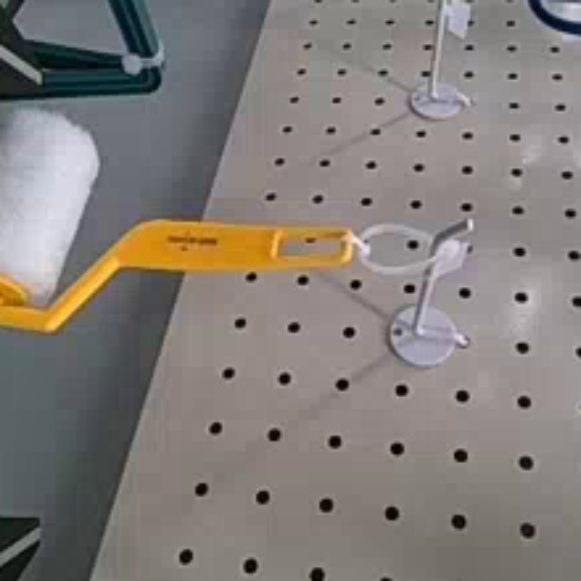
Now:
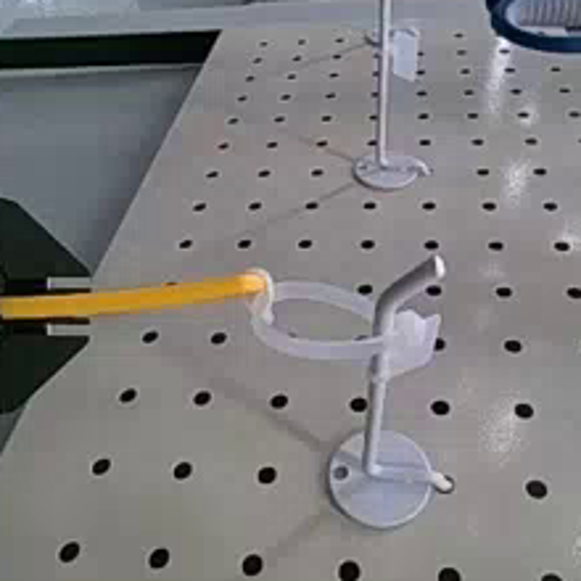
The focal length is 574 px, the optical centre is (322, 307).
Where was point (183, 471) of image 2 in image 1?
[294, 328]
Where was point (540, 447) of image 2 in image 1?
[529, 322]
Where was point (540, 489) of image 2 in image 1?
[524, 348]
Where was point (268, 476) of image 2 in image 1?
[349, 333]
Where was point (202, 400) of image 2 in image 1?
[302, 281]
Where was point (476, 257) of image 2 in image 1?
[501, 181]
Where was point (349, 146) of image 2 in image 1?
[406, 76]
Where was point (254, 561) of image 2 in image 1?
[343, 382]
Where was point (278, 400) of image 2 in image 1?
[355, 283]
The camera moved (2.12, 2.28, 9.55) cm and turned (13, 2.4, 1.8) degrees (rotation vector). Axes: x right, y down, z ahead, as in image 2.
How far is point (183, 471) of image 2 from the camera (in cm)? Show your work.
Match in image 1: (294, 328)
Lens distortion: small
Corrected for the turn = (294, 328) rotated by (-13, -2.4, -1.8) degrees = (271, 463)
Shift in x = 271 − 183 = 88 px
Pixels from centre = 271 − 322 = -51 px
Depth = (focal length × move right − pixels from centre × move ahead) ÷ shift = (574 × 2.12 − (-51) × 9.55) ÷ 88 = (1216.88 − (-487.05)) ÷ 88 = 1703.93 ÷ 88 = 19.4 cm
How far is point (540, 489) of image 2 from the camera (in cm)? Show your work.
Match in image 1: (524, 348)
Lens distortion: small
Corrected for the turn = (524, 348) rotated by (-13, -2.4, -1.8) degrees = (508, 476)
Shift in x = 508 − 540 = -32 px
Pixels from centre = 508 − 322 = 186 px
Depth = (focal length × move right − pixels from centre × move ahead) ÷ shift = (574 × 2.12 − 186 × 9.55) ÷ (-32) = (1216.88 − 1776.3) ÷ (-32) = -559.42 ÷ (-32) = 17.5 cm
